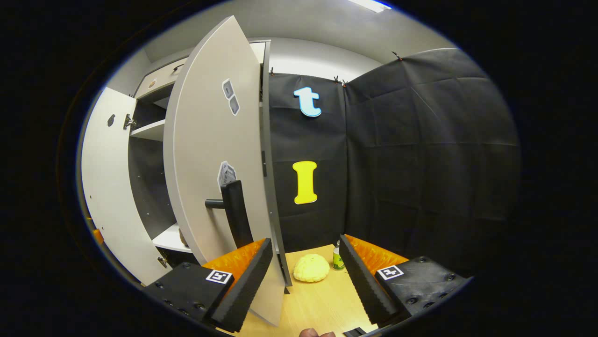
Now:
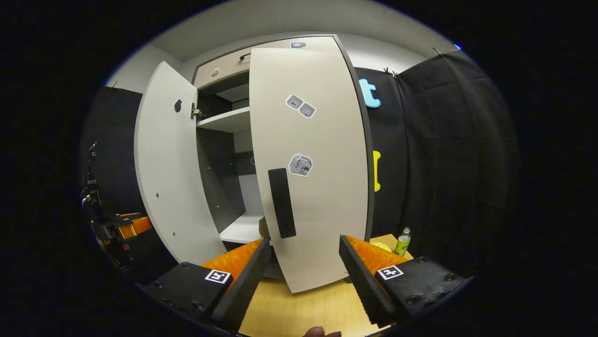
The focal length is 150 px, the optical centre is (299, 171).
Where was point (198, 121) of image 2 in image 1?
[131, 131]
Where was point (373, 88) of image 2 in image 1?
[315, 96]
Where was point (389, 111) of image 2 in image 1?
[330, 120]
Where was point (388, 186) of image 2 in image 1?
[327, 197]
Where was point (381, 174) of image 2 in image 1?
[318, 185]
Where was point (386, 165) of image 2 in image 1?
[323, 176]
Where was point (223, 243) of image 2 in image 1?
[157, 249]
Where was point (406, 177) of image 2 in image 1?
[346, 186]
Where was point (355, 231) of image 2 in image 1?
hidden
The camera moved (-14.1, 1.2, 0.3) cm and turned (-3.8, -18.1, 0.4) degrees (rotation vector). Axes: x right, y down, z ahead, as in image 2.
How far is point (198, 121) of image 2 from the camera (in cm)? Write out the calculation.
In image 1: (131, 131)
Lens distortion: too large to triangulate
Estimated depth ≈ 37.4 cm
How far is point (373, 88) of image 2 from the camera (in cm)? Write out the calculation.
In image 1: (315, 96)
Lens distortion: too large to triangulate
Estimated depth ≈ 90.0 cm
